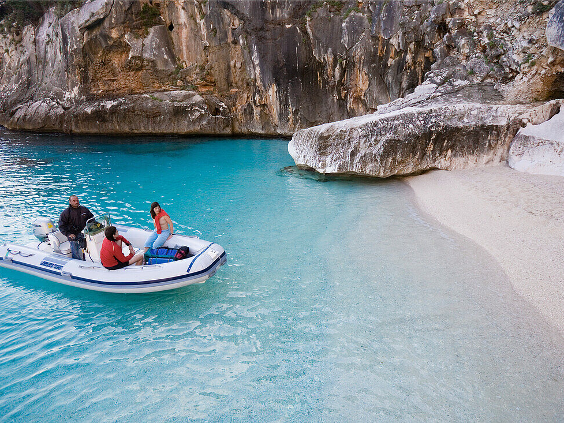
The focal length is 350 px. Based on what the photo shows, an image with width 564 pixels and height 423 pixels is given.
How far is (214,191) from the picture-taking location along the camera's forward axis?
11.9 meters

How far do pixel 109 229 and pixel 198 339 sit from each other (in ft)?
7.61

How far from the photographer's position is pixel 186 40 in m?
24.1

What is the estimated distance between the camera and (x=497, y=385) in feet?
13.3

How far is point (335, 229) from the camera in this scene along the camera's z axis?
333 inches

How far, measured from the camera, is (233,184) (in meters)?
12.7

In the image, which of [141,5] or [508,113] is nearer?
[508,113]

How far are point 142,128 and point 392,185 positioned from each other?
2022cm

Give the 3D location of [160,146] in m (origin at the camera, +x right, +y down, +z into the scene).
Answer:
(-7.62, -4.08, 21.53)

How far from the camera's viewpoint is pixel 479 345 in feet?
15.2

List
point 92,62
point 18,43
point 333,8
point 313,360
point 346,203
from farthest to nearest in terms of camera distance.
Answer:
1. point 18,43
2. point 92,62
3. point 333,8
4. point 346,203
5. point 313,360

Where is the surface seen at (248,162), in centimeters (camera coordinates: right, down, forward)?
(-163, -238, 1680)

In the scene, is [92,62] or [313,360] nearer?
[313,360]

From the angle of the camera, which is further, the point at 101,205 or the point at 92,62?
the point at 92,62

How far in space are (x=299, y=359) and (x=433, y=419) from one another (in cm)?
160

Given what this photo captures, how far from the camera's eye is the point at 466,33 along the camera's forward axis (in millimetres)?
14046

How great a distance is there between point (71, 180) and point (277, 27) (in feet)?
52.0

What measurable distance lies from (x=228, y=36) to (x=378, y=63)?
33.7ft

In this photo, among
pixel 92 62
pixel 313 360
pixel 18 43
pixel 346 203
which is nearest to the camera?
pixel 313 360

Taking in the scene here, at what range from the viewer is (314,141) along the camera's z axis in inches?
502

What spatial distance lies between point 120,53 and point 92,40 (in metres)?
1.97

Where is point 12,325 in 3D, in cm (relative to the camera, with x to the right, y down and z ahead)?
(-416, 175, 525)

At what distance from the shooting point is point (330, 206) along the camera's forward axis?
10.1 meters
